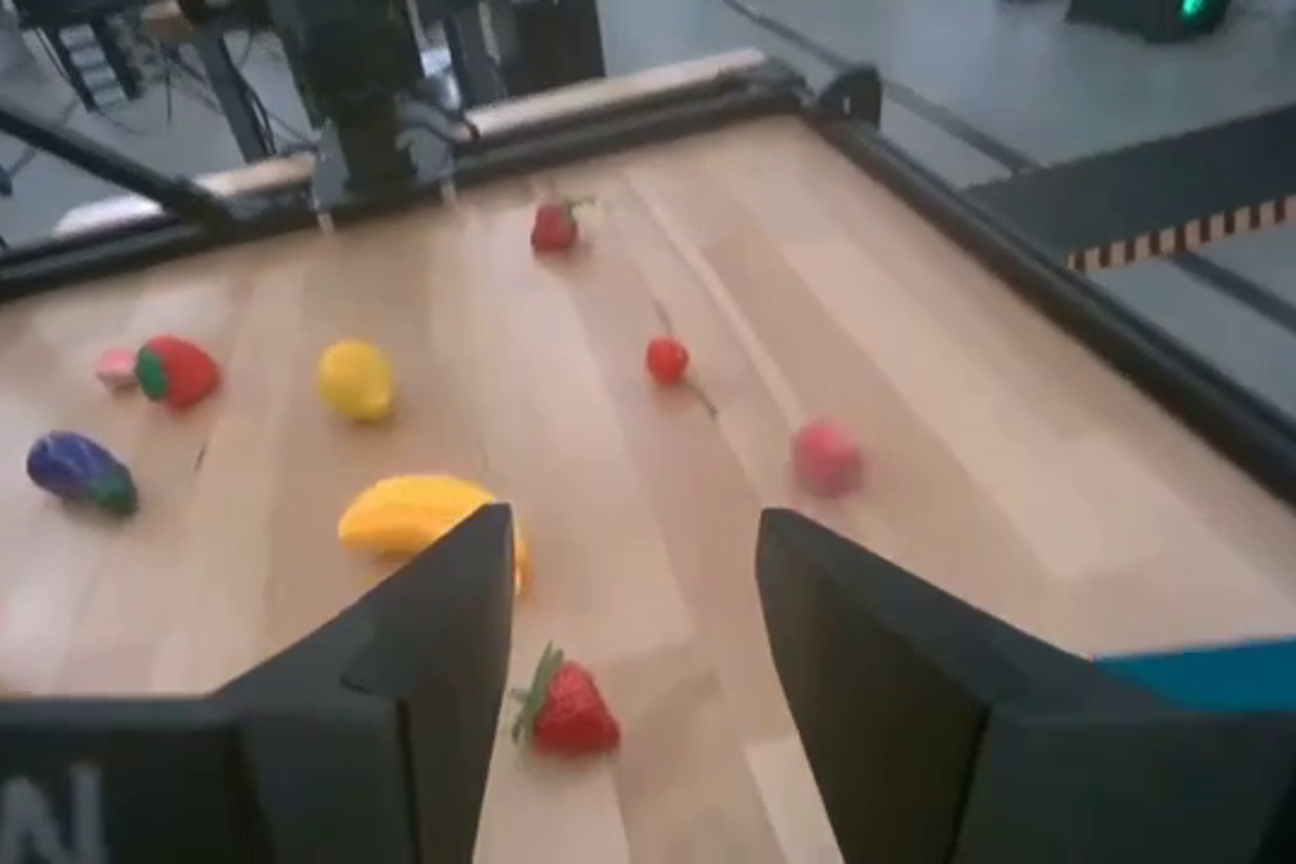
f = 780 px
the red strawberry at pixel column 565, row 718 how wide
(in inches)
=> 1.4 in
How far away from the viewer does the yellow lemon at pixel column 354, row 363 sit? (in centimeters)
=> About 43.7 cm.
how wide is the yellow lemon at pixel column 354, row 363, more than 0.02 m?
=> Yes
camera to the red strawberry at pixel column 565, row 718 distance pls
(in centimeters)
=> That's 27.2 cm.
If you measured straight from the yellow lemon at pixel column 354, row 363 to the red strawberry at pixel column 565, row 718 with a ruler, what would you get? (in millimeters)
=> I'd say 245 mm.
